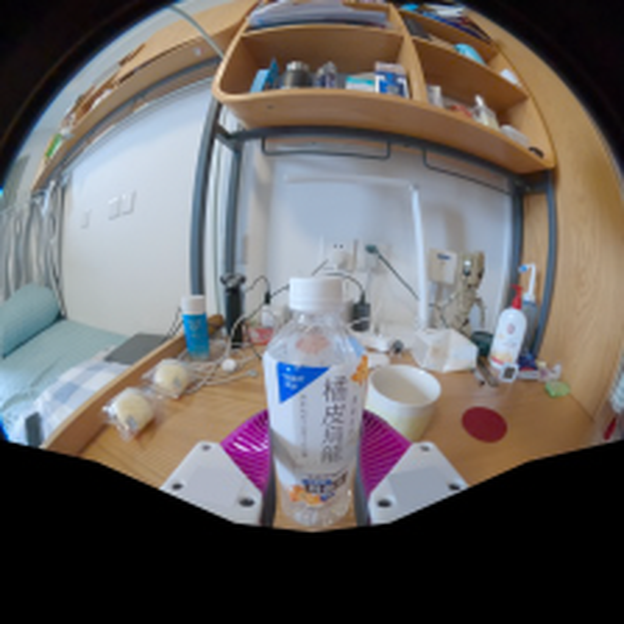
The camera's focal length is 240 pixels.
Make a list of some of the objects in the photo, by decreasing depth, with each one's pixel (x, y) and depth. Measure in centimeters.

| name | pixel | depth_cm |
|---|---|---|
| black cylindrical bottle | [232, 282] | 46.7 |
| white tissue pack | [433, 349] | 41.8 |
| white pump bottle | [511, 327] | 38.9 |
| blue bottle | [193, 307] | 38.9 |
| plastic wrapped bun | [171, 377] | 30.9 |
| white paper cup | [405, 396] | 29.3 |
| dark red round coaster | [483, 422] | 26.9 |
| plastic wrapped bun | [132, 408] | 21.9 |
| purple plastic basket | [249, 447] | 9.5 |

